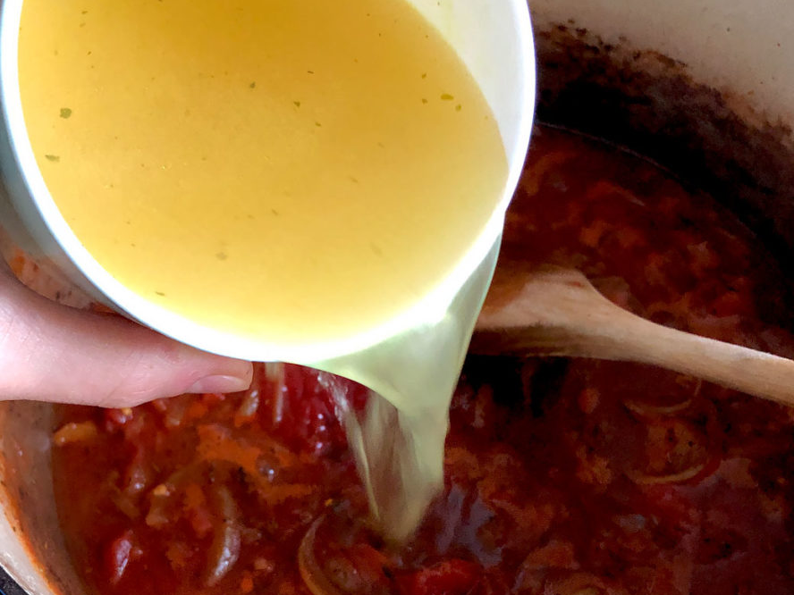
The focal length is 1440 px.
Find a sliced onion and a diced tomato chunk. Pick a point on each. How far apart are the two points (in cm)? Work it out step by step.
Sliced onion: pixel (223, 540), depth ≈ 40.3 cm
Diced tomato chunk: pixel (437, 588), depth ≈ 39.2 cm
Difference in the image plane ≈ 6.0 cm
Depth difference = 40.3 - 39.2 = 1.1 cm
Straight-line distance = sqrt(difference in the image plane^2 + depth difference^2) = sqrt(6.0^2 + 1.1^2) = 6.1 cm
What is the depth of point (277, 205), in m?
0.289
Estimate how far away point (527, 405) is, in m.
0.427
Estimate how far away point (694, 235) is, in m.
0.459
